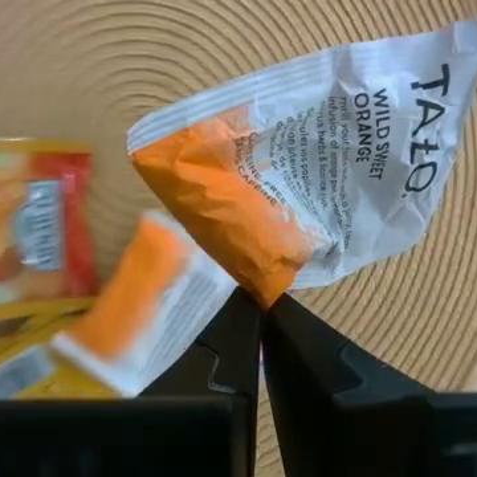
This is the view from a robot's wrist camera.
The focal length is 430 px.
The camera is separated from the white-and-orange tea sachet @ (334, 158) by 93 millimetres.
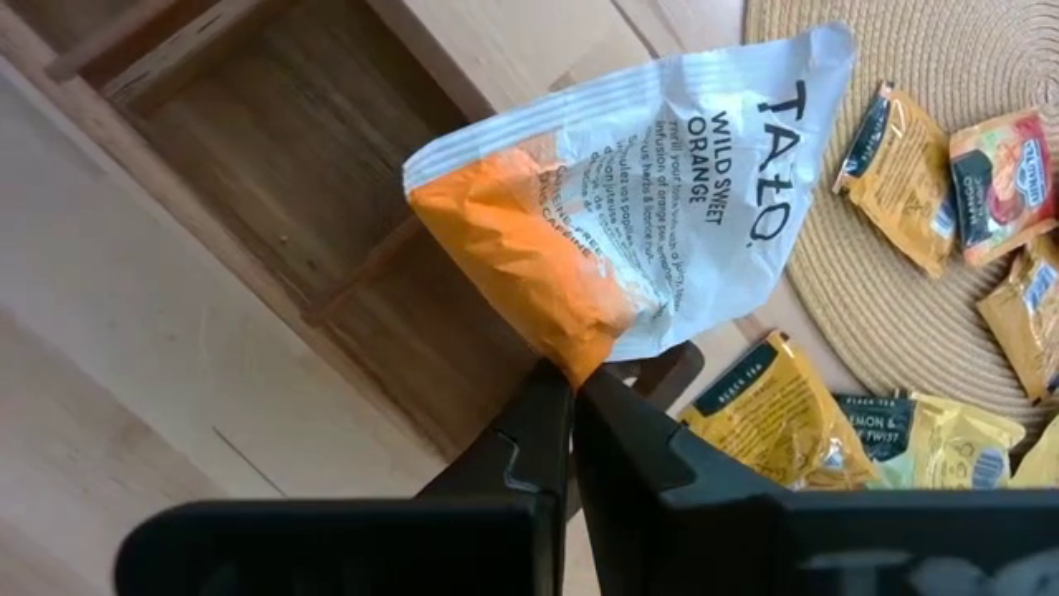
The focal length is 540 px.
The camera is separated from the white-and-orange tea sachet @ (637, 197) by 94 millimetres.
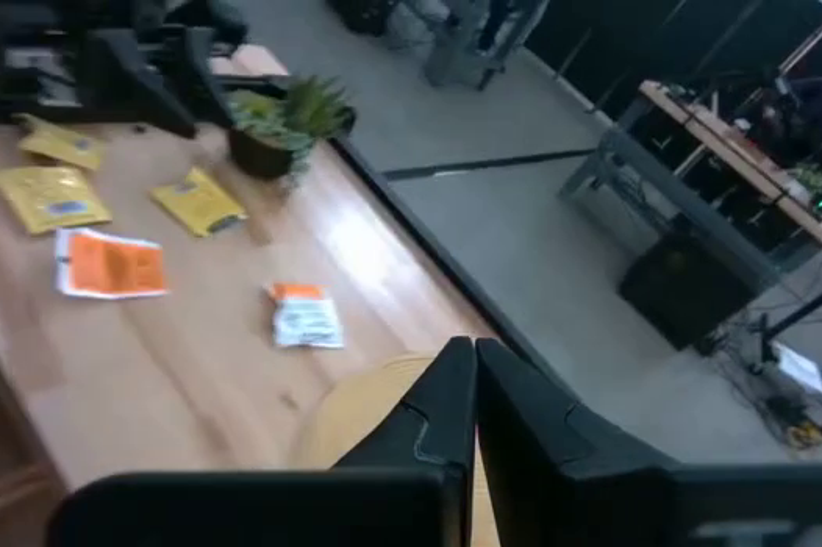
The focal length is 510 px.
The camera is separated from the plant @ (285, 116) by 563 millimetres.
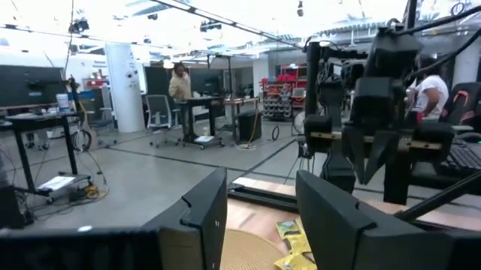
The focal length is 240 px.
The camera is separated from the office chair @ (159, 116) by 5064 millimetres.
